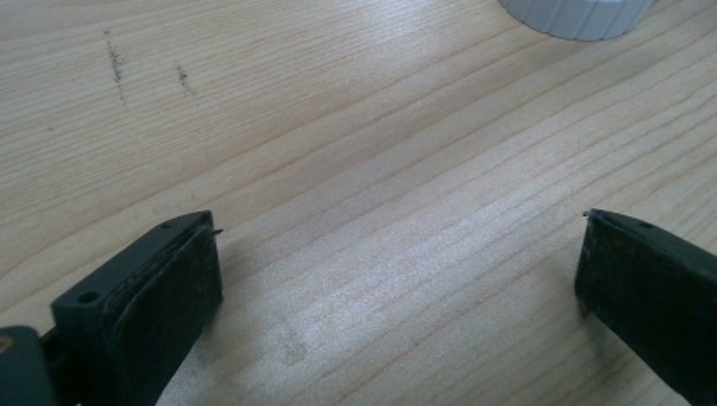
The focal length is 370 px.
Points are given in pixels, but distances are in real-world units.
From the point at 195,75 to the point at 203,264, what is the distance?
8.4 centimetres

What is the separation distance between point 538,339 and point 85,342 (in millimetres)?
93

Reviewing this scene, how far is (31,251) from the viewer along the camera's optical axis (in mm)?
102

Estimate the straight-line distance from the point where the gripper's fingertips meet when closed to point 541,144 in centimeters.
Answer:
5.5

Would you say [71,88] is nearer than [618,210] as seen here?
No

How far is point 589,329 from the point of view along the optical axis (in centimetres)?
9.1

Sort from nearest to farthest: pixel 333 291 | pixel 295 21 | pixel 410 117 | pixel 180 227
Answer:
pixel 180 227
pixel 333 291
pixel 410 117
pixel 295 21

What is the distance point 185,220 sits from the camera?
7.7cm

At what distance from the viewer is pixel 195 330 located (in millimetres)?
76

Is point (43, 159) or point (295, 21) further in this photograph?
point (295, 21)

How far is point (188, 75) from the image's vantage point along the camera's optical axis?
5.17 inches

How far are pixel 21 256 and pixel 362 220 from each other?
96 millimetres

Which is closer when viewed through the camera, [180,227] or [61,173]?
[180,227]

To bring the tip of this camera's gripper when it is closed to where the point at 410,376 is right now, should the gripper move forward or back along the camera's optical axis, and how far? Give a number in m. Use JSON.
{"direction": "back", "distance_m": 0.027}

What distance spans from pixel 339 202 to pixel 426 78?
0.057 m

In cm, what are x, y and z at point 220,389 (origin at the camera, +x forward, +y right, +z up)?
(8.6, -3.3, -4.4)

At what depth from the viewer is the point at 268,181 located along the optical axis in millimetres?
111

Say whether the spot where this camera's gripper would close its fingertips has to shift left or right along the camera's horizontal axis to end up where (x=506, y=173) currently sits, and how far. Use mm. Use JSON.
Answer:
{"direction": "right", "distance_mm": 35}

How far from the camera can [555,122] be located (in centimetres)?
12.0

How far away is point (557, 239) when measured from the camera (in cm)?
10.1

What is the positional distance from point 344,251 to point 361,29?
89mm

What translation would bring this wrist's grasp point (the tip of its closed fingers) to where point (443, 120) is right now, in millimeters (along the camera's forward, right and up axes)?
(7, 18, 34)

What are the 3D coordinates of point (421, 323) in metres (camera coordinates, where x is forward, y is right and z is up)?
(0.092, 0.016, -0.030)

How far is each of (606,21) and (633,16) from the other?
0.011 metres

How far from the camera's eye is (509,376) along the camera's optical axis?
3.40 inches

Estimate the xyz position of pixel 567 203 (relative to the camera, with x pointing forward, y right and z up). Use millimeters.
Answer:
(106, 61, 0)

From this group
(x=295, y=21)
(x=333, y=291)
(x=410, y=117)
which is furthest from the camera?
(x=295, y=21)
